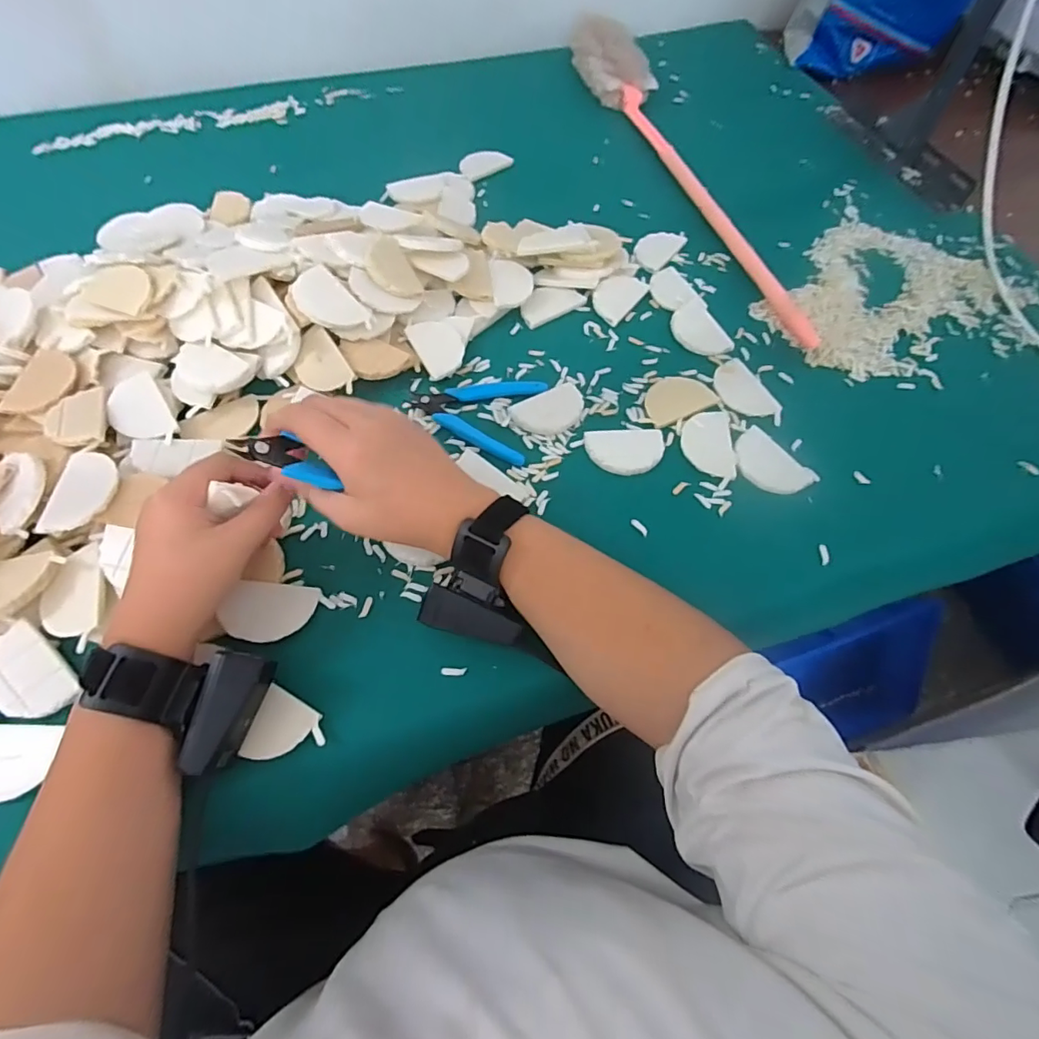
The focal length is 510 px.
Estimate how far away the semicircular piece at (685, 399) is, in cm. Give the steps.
Endpoints: (646, 416), (709, 387)
Physical size ≈ 6.4 cm
Apparent size = sqrt((709 - 646)^2 + (416 - 387)^2) = 69 px
Depth = focal length * physical size / apparent size = 510 * 6.4 / 69 = 47.3 cm
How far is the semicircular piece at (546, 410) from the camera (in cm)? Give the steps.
Endpoints: (516, 425), (582, 395)
Physical size ≈ 6.6 cm
Apparent size = sqrt((582 - 516)^2 + (425 - 395)^2) = 72 px
Depth = focal length * physical size / apparent size = 510 * 6.6 / 72 = 46.8 cm
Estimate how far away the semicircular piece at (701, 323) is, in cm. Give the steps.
Endpoints: (681, 305), (719, 356)
Physical size ≈ 6.5 cm
Apparent size = sqrt((719 - 681)^2 + (356 - 305)^2) = 64 px
Depth = focal length * physical size / apparent size = 510 * 6.5 / 64 = 51.8 cm
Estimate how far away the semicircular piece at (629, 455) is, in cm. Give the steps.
Endpoints: (584, 448), (664, 443)
Physical size ≈ 7.0 cm
Apparent size = sqrt((664 - 584)^2 + (448 - 443)^2) = 80 px
Depth = focal length * physical size / apparent size = 510 * 7.0 / 80 = 44.6 cm
